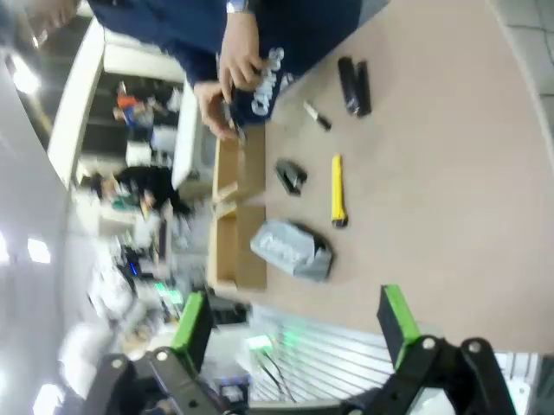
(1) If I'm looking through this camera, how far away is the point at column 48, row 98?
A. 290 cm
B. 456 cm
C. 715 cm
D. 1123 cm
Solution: B. 456 cm
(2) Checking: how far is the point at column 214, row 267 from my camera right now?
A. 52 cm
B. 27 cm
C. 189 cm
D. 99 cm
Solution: D. 99 cm
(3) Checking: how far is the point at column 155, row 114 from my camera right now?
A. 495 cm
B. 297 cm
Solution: A. 495 cm
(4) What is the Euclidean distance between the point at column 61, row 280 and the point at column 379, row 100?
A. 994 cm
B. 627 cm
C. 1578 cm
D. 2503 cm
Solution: B. 627 cm
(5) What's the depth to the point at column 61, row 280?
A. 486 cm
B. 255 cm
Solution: A. 486 cm
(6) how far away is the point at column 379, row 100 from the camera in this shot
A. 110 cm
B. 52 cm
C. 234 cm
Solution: B. 52 cm
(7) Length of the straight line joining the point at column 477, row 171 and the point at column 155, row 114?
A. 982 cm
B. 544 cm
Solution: B. 544 cm
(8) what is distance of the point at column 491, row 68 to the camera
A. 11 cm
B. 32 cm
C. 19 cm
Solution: B. 32 cm
